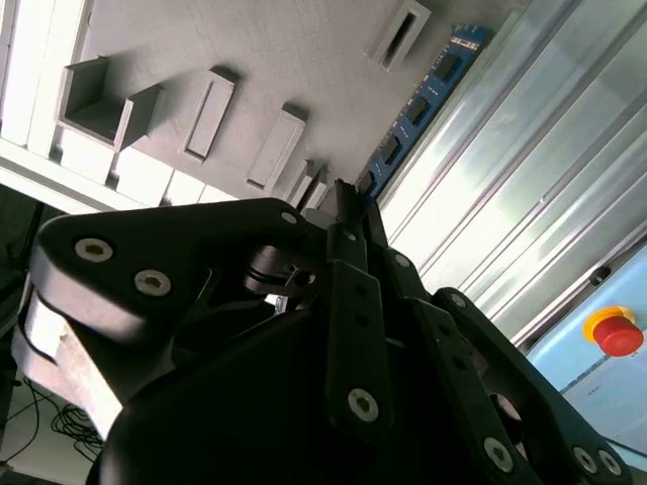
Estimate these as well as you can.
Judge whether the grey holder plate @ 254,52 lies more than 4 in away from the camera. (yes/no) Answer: Yes
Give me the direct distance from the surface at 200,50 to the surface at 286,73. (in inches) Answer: About 2 in
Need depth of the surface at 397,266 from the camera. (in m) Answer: About 0.13 m
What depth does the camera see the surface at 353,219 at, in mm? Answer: About 142 mm
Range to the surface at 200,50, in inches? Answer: About 9 in
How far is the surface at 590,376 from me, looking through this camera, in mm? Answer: About 333 mm
